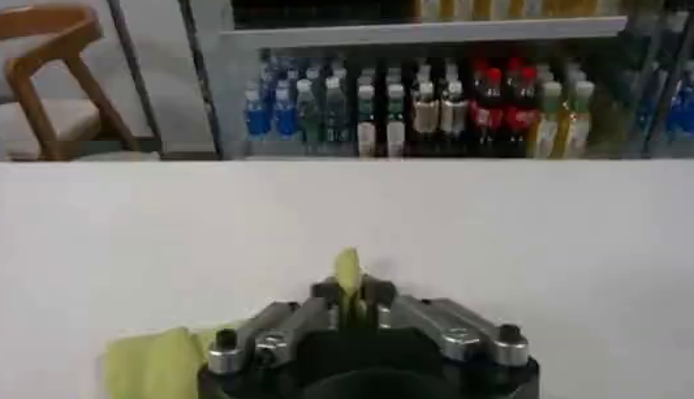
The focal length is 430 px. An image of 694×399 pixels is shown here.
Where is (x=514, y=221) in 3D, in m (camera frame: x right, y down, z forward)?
(0.102, 0.013, 0.261)

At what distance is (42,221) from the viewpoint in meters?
0.29

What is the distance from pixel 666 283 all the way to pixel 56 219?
1.216 feet

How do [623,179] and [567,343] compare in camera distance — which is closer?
[567,343]

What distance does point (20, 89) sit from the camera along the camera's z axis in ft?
3.35

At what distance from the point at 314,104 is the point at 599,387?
3.191ft

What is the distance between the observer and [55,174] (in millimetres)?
351

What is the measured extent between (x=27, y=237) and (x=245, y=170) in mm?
151

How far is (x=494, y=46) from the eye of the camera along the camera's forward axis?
1.09 m

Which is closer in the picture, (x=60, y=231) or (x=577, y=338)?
(x=577, y=338)

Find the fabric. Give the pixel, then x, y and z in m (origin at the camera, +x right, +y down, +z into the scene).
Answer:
[348,269], at (0.001, 0.037, 0.233)

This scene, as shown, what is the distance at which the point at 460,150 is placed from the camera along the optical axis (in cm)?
108.8

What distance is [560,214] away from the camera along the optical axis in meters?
0.26

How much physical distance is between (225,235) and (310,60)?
3.427 ft

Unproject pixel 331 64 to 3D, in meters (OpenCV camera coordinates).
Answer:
(-0.043, -0.367, 1.179)

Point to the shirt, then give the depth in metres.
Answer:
[158,372], 0.190 metres

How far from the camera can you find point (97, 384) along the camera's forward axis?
187mm

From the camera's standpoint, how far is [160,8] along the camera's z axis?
1593 mm

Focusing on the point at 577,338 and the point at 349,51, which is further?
the point at 349,51
